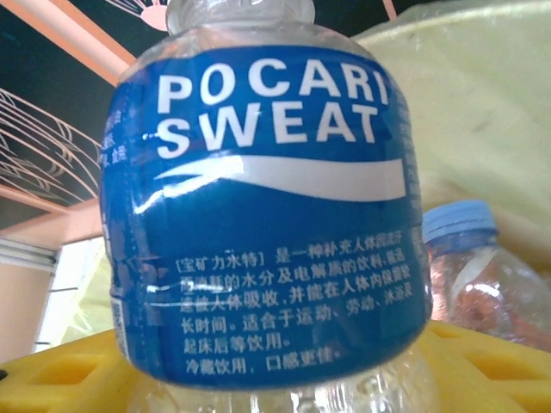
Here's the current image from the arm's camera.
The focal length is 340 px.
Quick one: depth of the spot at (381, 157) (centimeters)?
Close to 6.3cm.
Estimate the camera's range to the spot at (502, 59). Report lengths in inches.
It's 3.9in away.
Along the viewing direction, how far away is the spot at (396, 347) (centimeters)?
Depth: 6.1cm.
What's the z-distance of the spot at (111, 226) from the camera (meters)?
About 0.064m.
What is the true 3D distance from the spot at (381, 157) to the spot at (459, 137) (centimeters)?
Estimated: 9.6cm.
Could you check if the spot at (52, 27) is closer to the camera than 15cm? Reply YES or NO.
NO.
